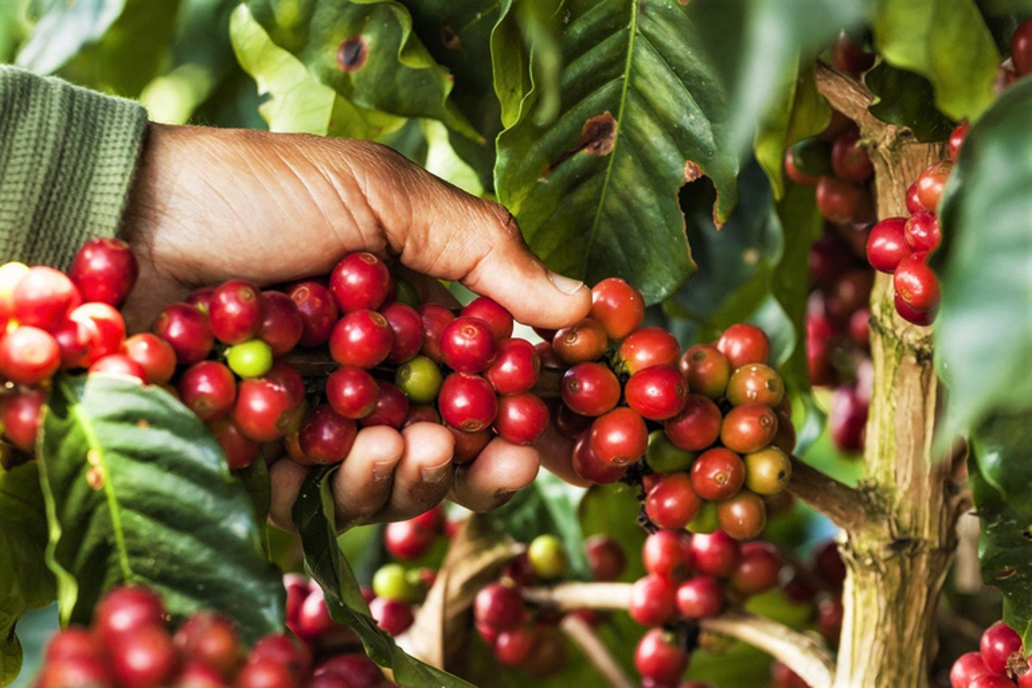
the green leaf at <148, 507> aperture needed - 2.0 in.
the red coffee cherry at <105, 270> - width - 0.7 in.
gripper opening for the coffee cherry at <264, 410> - 0.7 in.
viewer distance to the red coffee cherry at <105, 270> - 16.1 in.
